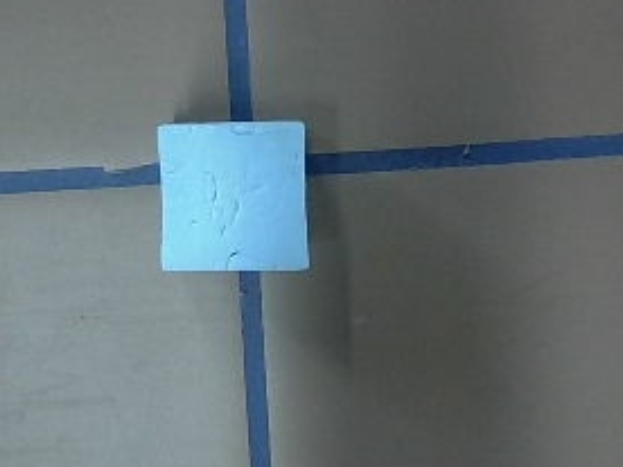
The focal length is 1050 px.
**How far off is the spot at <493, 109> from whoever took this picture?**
about 476 millimeters

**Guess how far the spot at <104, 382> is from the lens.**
about 484 millimeters

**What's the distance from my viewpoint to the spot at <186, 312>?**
about 481 millimeters

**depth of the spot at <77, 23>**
about 462 millimeters

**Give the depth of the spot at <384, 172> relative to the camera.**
about 477 millimeters

